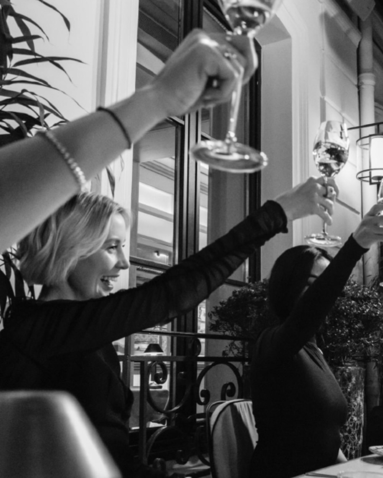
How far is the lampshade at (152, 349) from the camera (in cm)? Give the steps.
Opposite edges: (143, 351), (163, 351)
True size ≈ 9.5 cm
Apparent size = 163 - 143 = 20 px
Focal length ≈ 630 px
Depth = focal length × true size / apparent size = 630 × 9.5 / 20 = 299.2 cm
